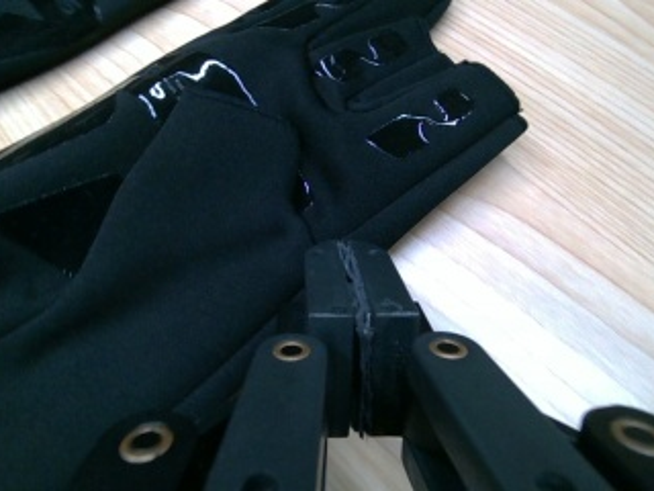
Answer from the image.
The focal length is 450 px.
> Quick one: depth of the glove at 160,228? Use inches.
Around 4.1 in
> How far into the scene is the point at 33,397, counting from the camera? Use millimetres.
Around 92 mm
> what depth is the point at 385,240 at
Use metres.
Around 0.109 m
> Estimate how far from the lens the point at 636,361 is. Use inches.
Around 4.4 in
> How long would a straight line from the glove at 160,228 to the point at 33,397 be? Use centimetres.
Around 4.5 cm
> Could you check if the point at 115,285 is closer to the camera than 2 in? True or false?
False
